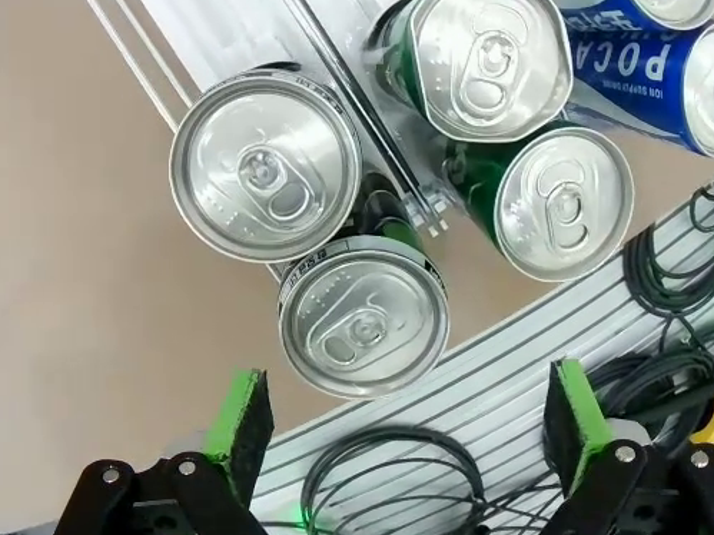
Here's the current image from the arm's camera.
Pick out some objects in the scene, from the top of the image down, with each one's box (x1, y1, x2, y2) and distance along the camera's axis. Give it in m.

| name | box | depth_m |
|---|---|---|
| green soda can | [444, 122, 634, 282] | 0.153 |
| green soda can | [278, 173, 449, 399] | 0.157 |

